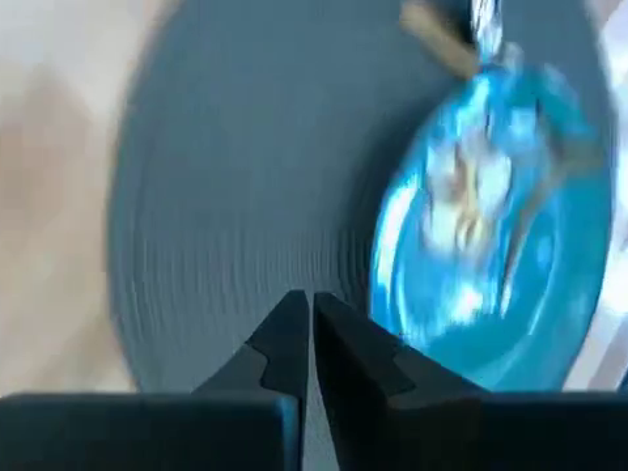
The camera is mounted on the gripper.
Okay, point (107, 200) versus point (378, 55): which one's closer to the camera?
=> point (107, 200)
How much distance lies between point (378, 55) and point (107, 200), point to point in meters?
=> 0.140 meters
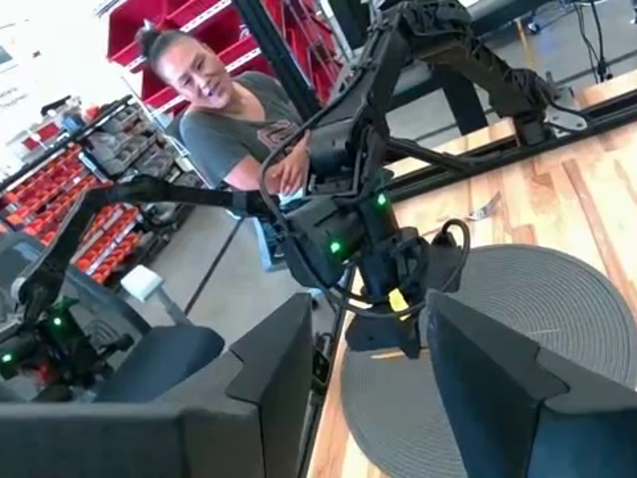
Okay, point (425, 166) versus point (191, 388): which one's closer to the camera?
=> point (191, 388)
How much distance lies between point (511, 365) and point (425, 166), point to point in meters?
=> 0.898 meters
